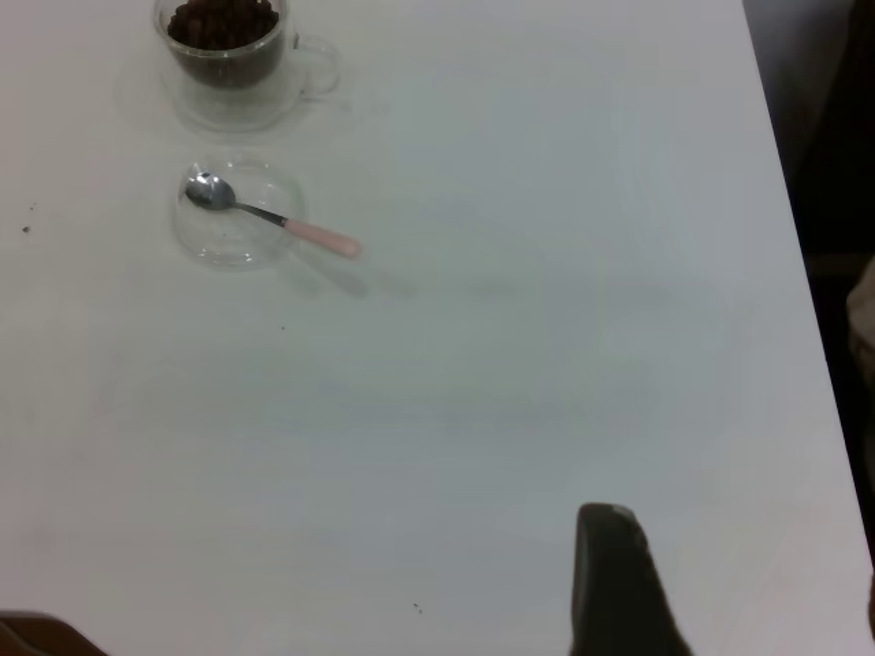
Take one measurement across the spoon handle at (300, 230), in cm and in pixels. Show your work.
Real size ~ 9.2 cm
Opposite edges: (235, 207), (360, 251)
Size in the image = sqrt((360 - 235)**2 + (251 - 207)**2) = 133 px
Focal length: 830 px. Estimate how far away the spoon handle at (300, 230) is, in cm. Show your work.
Depth = focal length * real size / size in the image = 830 * 9.2 / 133 = 57.4 cm
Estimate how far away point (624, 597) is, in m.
0.096
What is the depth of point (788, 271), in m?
0.556
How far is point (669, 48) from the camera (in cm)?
64.5
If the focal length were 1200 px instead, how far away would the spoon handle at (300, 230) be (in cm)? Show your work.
Depth = focal length * real size / size in the image = 1200 * 9.2 / 133 = 83.0 cm
